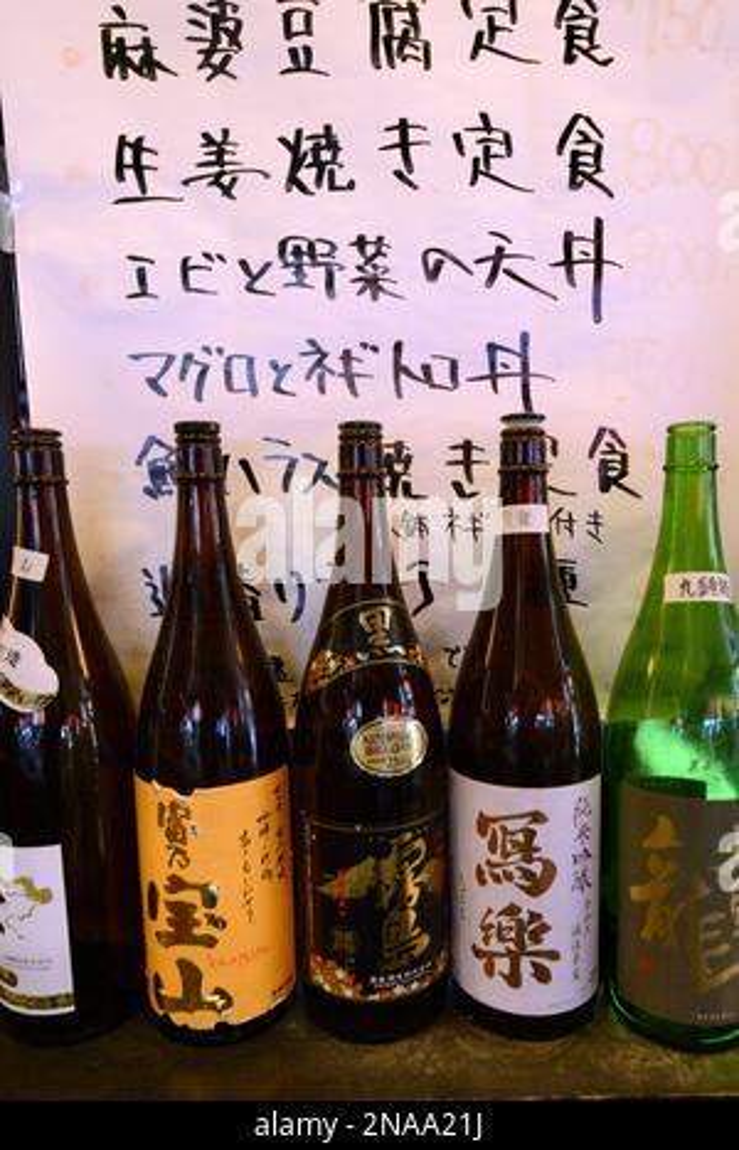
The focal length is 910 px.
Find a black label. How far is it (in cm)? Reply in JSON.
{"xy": [375, 909], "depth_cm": 57.1}
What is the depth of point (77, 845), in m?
0.597
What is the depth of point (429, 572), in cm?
71.0
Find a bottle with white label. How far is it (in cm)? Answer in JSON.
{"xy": [525, 779], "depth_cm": 58.1}
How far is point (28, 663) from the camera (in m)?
0.600
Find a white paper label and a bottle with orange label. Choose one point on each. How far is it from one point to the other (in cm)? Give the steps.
White paper label: at (525, 895), depth ≈ 57.7 cm
Bottle with orange label: at (210, 786), depth ≈ 57.6 cm
Offset across the image ≈ 21.1 cm
Depth offset = 57.7 − 57.6 = 0.1 cm
Distance = √(offset across the image² + depth offset²) = √(21.1² + 0.1²) = 21.1 cm
